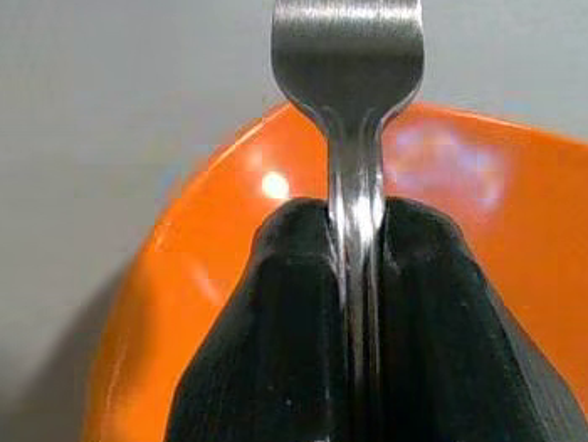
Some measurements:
Query: What's the depth to point (494, 172)?
Result: 21.2 cm
Query: Say whether point (331, 29) is located less than 6.1 cm from the camera that shot this.
Result: nope
Query: What's the depth of point (467, 315) in this frame?
Result: 6.8 cm
Query: depth from camera for point (336, 157)
Result: 10.4 cm
Query: Nearer to camera: point (454, 234), or point (42, 384)?
Result: point (454, 234)
Query: Give the depth of point (494, 331) relative to the camera.
Result: 6.7 cm
Query: Give an estimate of the distance between point (331, 29) and point (42, 384).
Result: 14.0 cm
